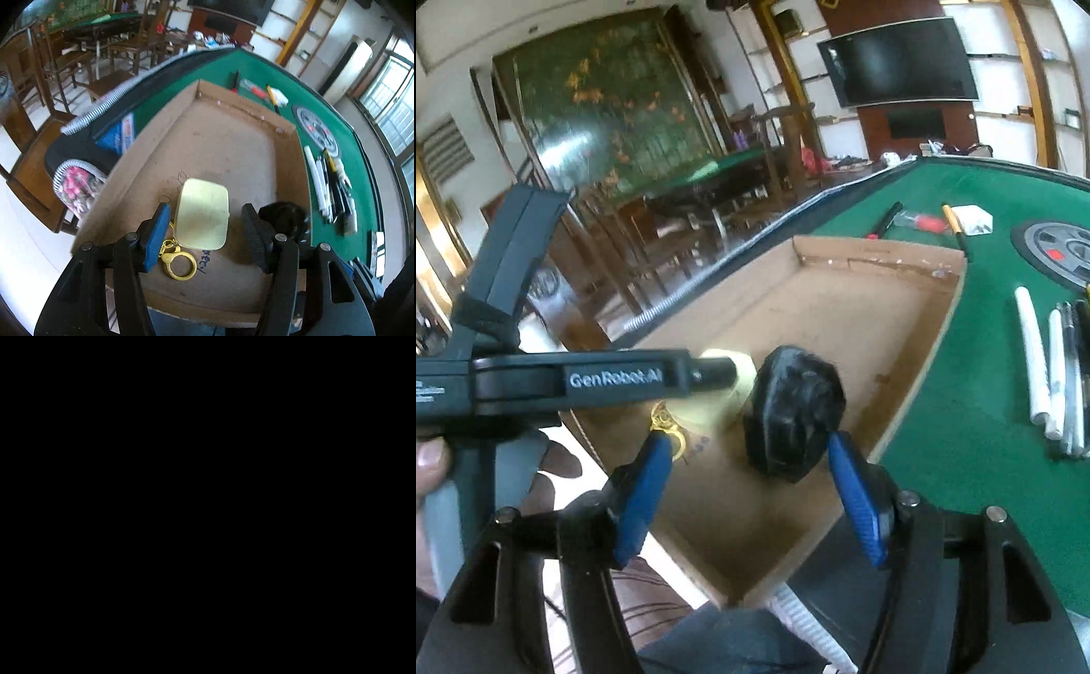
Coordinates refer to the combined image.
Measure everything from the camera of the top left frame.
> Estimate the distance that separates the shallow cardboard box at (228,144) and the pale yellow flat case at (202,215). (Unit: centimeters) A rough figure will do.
about 12 centimeters
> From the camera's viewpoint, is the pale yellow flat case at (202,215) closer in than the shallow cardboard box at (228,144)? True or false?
true
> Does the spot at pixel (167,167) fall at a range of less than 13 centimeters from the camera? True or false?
false
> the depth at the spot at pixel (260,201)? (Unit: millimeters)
about 186 millimeters
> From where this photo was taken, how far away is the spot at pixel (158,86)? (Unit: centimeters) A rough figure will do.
about 26 centimeters
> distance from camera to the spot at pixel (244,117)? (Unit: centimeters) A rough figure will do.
about 28 centimeters
